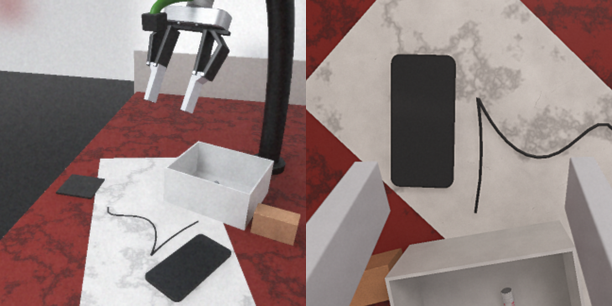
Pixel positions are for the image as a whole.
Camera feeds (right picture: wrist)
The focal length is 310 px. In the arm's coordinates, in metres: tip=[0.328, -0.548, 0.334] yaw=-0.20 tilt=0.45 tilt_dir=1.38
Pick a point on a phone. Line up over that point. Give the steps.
Phone: at (422, 120)
Where the gripper would land: (493, 141)
Gap right in the image ≈ -0.084 m
Gap up in the image ≈ 0.028 m
Image right, in the arm's axes = (cos(yaw), sin(yaw)) = (cos(-0.20), sin(-0.20)) = (0.980, -0.199)
Image up, in the arm's axes = (-sin(yaw), cos(yaw)) = (0.199, 0.980)
Move = gap right · image right + gap up · image up = -0.084 · (0.980, -0.199) + 0.028 · (0.199, 0.980) = (-0.077, 0.044) m
New position = tip + move = (0.328, -0.548) + (-0.077, 0.044) = (0.251, -0.504) m
Distance to move = √((-0.077)² + 0.044²) = 0.089 m
Lined up before moving (within 0.02 m)? 0.089 ≥ 0.02, so no
